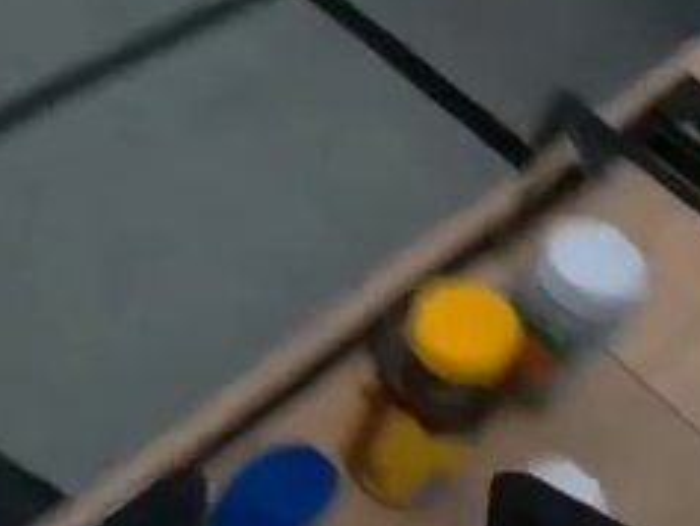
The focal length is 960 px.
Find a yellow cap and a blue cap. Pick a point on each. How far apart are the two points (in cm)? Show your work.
Yellow cap: pixel (462, 323), depth ~ 43.5 cm
Blue cap: pixel (279, 494), depth ~ 42.6 cm
Difference across the image ~ 11.3 cm
Depth difference = 43.5 - 42.6 = 0.9 cm
Total distance = sqrt(difference across the image**2 + depth difference**2) = sqrt(11.3**2 + 0.9**2) = 11.3 cm
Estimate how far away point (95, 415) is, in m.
1.511
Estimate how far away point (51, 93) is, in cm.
185.7
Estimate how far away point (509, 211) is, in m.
0.698
